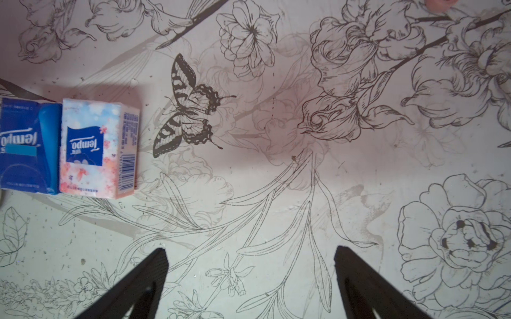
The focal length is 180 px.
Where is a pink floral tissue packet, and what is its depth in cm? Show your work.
Pixel: (100, 125)
Opposite edges: (95, 196), (101, 102)
Size in pixels = √((101 − 95)² + (196 − 102)²) = 94 px
True size ≈ 7.2 cm
Distance = focal length × true size / size in pixels = 180 × 7.2 / 94 = 13.8 cm
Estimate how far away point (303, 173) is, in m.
0.159
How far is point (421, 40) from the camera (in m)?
0.147
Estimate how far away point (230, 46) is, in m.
0.161
